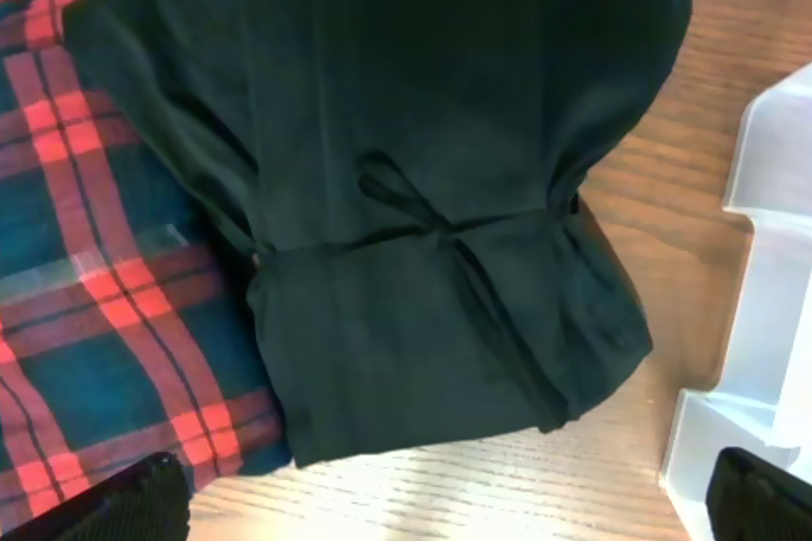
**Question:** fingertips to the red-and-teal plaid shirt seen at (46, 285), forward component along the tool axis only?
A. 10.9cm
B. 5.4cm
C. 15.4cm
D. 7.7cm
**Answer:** C

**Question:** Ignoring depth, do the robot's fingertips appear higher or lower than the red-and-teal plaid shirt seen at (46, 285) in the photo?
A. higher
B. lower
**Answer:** B

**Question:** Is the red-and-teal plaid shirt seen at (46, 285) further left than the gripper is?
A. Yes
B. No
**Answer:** A

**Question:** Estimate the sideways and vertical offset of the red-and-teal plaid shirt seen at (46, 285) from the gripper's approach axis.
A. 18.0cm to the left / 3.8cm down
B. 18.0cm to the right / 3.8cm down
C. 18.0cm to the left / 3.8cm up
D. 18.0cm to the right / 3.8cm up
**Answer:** A

